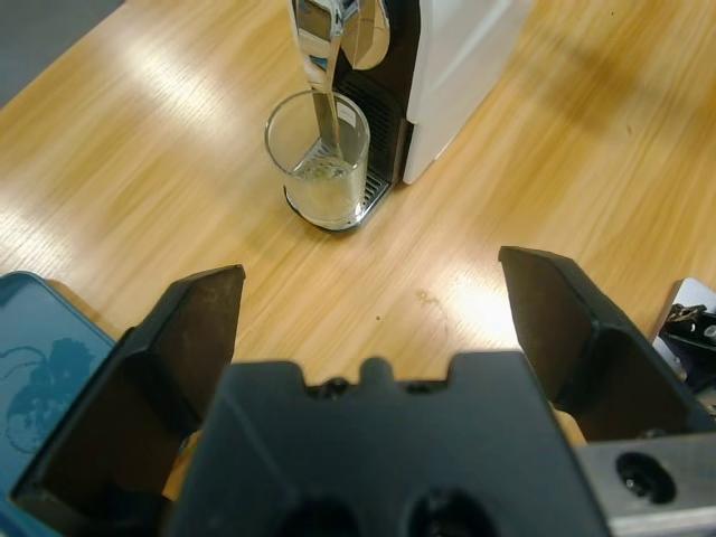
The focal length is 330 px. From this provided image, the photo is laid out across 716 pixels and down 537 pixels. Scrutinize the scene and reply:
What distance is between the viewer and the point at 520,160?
350 millimetres

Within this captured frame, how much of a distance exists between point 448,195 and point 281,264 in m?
0.182

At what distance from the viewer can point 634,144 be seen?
359mm

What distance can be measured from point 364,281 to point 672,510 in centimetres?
28.1

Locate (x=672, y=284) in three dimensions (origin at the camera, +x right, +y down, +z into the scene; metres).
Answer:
(0.305, -0.005, 0.325)

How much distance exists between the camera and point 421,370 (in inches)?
11.81

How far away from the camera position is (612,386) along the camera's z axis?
7.5 centimetres

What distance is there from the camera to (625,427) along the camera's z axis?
0.071m

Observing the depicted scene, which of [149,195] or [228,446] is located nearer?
[228,446]

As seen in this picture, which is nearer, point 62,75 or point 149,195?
point 149,195

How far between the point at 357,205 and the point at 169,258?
0.613ft

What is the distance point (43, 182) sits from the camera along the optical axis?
327mm

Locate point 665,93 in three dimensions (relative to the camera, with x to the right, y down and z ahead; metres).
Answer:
(0.351, -0.231, 0.377)

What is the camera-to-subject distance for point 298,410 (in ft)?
0.165

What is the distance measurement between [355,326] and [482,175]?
0.205 metres

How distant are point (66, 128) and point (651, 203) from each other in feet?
2.033

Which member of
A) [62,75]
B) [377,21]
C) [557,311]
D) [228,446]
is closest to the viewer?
[228,446]

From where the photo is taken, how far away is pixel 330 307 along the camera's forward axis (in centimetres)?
31.1

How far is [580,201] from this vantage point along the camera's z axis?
341 millimetres

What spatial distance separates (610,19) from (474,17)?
0.359 metres

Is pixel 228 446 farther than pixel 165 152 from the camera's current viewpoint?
No

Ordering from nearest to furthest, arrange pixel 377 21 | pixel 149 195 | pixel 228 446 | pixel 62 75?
pixel 228 446 → pixel 377 21 → pixel 149 195 → pixel 62 75

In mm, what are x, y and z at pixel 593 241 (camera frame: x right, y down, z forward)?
(228, -49, 332)
